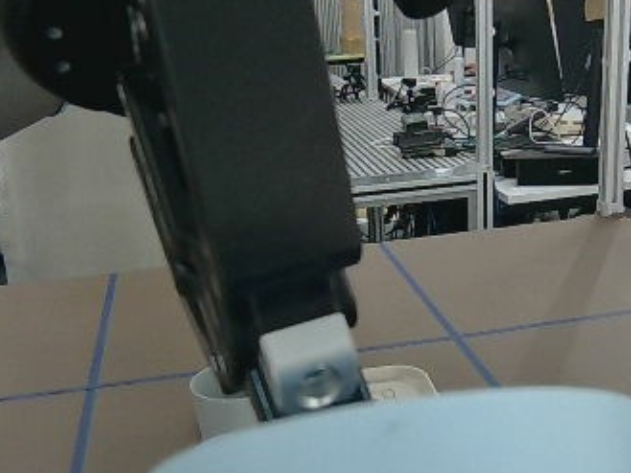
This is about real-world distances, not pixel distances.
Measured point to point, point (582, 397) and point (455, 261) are 43.6 inches apart.
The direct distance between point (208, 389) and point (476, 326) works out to 15.3 inches.
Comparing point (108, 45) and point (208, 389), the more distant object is point (208, 389).
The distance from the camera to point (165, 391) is 36.5 inches.
